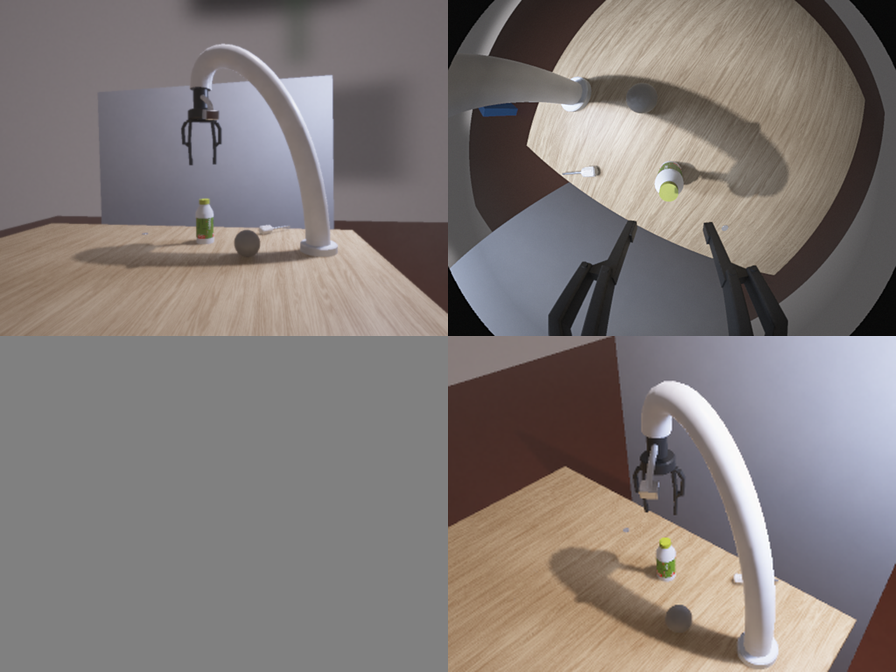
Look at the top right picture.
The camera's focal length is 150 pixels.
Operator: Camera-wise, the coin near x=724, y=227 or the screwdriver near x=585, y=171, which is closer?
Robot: The screwdriver is closest.
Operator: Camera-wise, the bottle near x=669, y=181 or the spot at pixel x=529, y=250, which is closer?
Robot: The bottle near x=669, y=181 is closest.
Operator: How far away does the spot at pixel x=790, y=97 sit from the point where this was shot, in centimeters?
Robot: The camera is 29.5 centimeters from the spot at pixel x=790, y=97.
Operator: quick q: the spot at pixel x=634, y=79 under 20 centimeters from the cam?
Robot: no
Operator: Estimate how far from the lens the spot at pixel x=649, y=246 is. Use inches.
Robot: It's about 30.2 inches away.
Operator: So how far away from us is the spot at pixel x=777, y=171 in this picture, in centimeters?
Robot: The spot at pixel x=777, y=171 sits about 34.6 centimeters away.
